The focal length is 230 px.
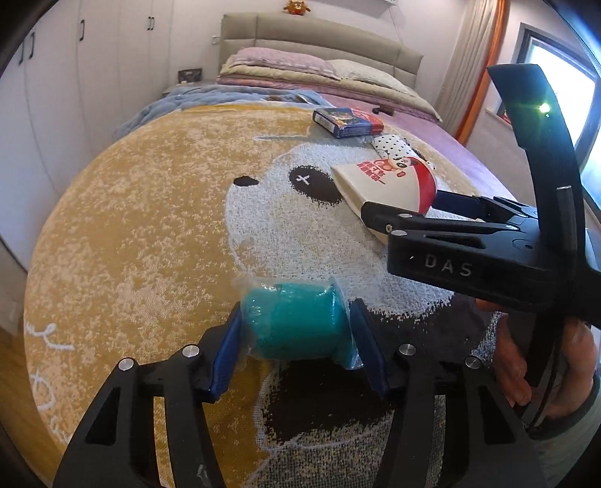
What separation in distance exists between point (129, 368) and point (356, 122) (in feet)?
1.079

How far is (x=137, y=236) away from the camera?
0.456ft

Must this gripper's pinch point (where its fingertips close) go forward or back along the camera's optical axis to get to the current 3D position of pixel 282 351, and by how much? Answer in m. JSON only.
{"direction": "back", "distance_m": 0.031}

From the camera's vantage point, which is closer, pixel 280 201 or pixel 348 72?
pixel 280 201

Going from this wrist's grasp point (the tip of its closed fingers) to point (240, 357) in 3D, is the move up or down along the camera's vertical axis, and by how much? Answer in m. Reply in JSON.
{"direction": "down", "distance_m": 0.022}

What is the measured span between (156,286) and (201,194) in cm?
8.6

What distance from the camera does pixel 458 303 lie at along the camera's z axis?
149mm

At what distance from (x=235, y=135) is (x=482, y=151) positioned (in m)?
2.392

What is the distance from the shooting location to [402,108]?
138.0 cm

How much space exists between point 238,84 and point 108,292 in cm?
147.4

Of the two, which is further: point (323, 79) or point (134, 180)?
point (323, 79)

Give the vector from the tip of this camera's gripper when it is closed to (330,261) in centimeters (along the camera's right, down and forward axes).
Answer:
(2.0, -2.6, 2.5)

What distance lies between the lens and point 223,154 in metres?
0.214

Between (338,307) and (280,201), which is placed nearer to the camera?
(338,307)

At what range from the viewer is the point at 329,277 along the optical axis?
0.482 feet

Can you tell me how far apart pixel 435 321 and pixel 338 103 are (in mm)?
1321

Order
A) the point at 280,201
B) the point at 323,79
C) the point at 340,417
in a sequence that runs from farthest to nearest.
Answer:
the point at 323,79, the point at 280,201, the point at 340,417

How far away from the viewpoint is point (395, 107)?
1.368 meters

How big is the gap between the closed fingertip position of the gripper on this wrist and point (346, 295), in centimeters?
3.1

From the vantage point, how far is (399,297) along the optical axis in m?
0.146

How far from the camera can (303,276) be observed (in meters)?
0.145

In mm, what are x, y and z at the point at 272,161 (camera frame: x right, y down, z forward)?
(-29, -85, 216)

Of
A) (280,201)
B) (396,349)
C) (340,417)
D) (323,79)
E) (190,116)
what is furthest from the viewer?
(323,79)

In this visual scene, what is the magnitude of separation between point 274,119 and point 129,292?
26.5 centimetres

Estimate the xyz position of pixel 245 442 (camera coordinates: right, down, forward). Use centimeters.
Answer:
(-2.8, 9.6, 8.1)

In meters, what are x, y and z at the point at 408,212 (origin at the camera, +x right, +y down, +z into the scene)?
(0.066, -0.022, 0.130)

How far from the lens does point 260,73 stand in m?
1.107
